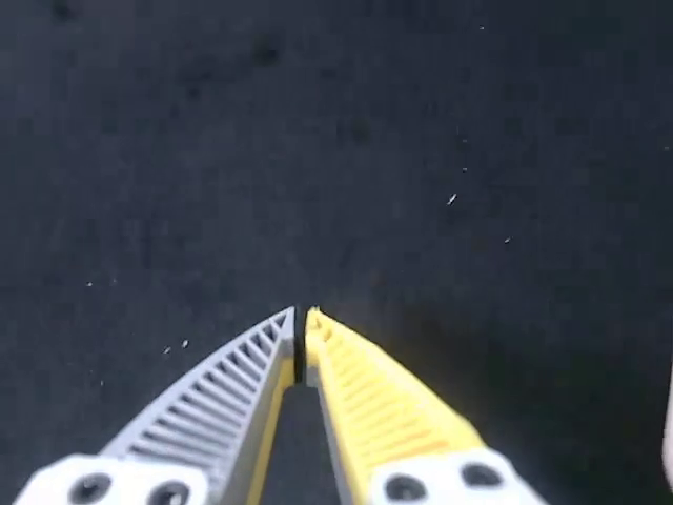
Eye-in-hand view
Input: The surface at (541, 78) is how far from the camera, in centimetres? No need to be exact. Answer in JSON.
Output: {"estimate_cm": 19}
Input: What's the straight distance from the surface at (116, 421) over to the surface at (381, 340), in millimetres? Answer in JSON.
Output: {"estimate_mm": 98}
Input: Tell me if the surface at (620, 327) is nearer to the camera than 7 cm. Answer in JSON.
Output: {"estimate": false}
